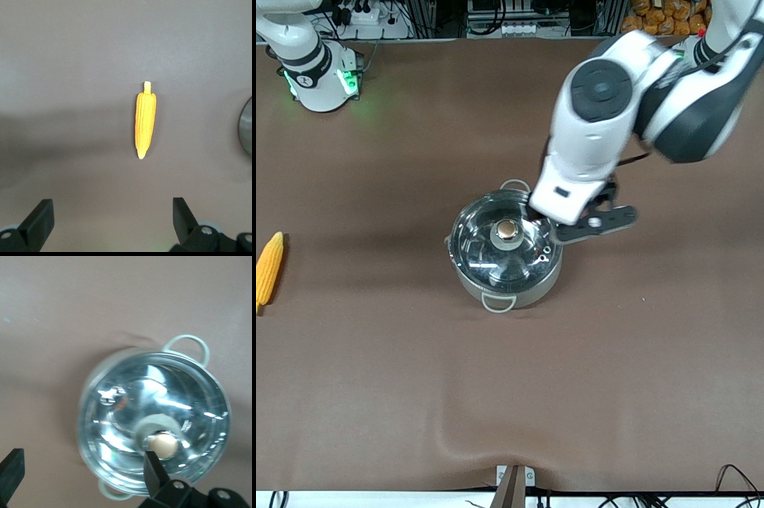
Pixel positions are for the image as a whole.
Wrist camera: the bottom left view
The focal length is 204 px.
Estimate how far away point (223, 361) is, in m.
0.437
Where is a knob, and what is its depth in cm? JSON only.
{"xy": [163, 445], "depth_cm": 26.3}
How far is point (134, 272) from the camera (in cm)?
40.4
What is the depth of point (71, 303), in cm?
41.4
